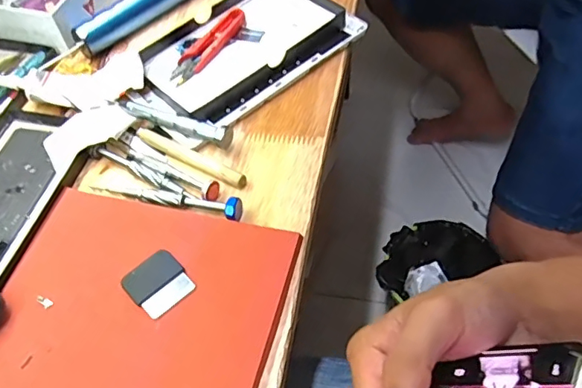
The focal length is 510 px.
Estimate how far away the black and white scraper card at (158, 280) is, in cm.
34.6
